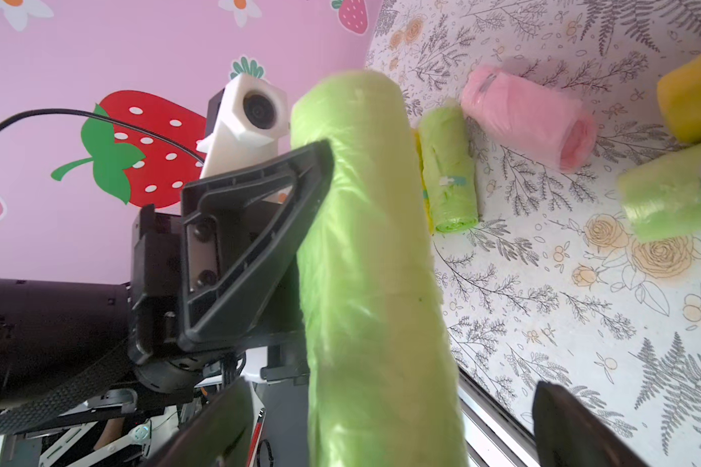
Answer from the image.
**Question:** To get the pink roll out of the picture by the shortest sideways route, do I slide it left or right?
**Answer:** right

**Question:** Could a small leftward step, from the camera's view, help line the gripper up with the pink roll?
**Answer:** no

